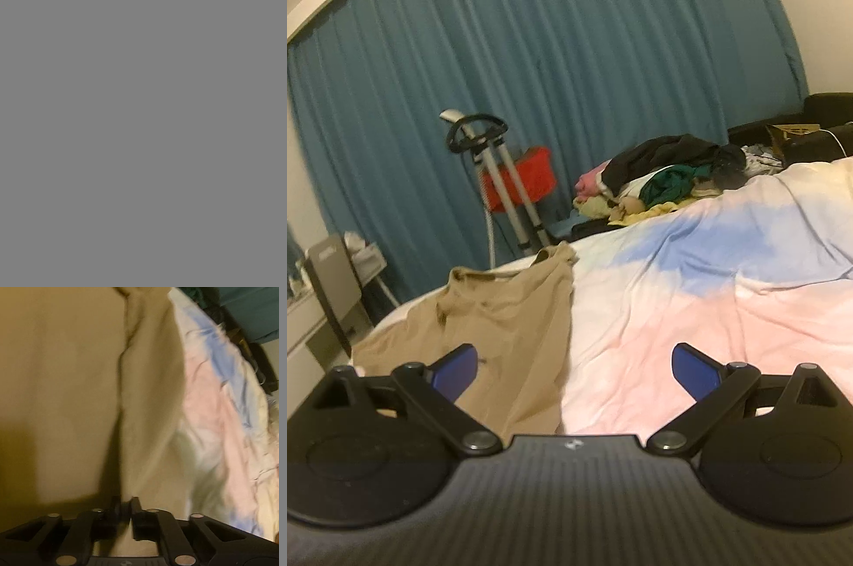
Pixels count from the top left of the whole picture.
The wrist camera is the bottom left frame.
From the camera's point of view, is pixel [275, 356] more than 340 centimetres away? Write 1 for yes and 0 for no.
0

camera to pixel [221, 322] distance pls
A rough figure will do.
123 centimetres

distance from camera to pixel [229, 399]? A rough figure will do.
48 centimetres

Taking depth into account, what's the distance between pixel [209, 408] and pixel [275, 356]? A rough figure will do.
188 centimetres

